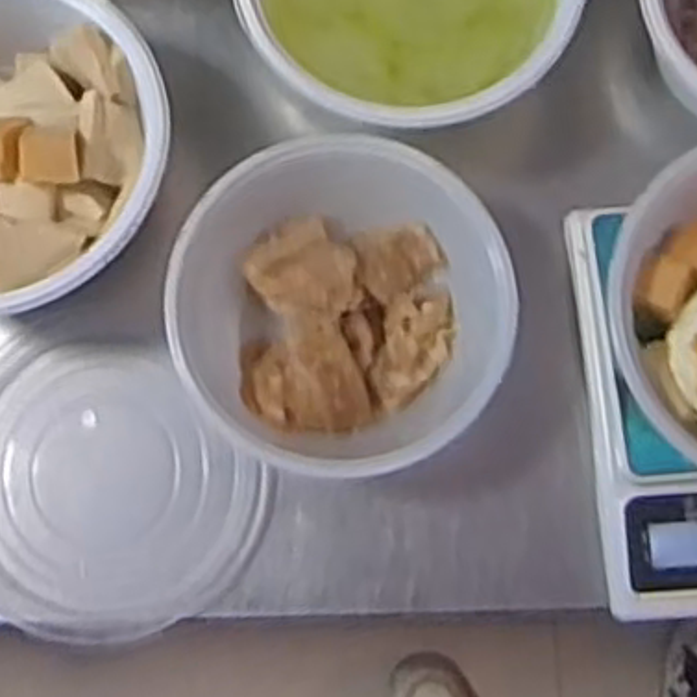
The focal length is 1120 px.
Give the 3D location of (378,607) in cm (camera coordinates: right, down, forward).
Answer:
(1.4, 12.8, 59.6)

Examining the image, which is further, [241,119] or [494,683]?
[494,683]

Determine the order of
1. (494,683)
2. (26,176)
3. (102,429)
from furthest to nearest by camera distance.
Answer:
1. (494,683)
2. (102,429)
3. (26,176)

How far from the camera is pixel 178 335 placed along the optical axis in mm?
543

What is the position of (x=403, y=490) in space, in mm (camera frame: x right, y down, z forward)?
(28, 72, 604)

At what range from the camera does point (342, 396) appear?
0.582m

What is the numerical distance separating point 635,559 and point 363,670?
85.3 cm

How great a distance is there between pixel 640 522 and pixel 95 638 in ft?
0.908

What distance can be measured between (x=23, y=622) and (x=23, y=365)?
12.9cm

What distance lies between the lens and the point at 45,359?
2.005 ft

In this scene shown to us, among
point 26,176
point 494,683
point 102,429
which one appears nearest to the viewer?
point 26,176

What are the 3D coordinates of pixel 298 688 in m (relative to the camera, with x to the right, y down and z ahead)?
(-0.060, 0.387, 1.385)

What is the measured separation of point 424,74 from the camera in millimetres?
567

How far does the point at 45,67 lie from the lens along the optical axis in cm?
57.3

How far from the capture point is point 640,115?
65.4 centimetres

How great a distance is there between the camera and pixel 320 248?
58.2 centimetres

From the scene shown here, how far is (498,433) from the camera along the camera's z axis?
0.609 metres

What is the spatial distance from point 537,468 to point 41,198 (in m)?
0.290

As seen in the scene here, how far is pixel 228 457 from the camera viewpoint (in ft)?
1.977

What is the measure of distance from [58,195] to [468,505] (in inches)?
10.43

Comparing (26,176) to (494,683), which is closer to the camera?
(26,176)

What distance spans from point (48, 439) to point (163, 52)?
230 millimetres

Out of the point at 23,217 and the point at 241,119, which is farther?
the point at 241,119
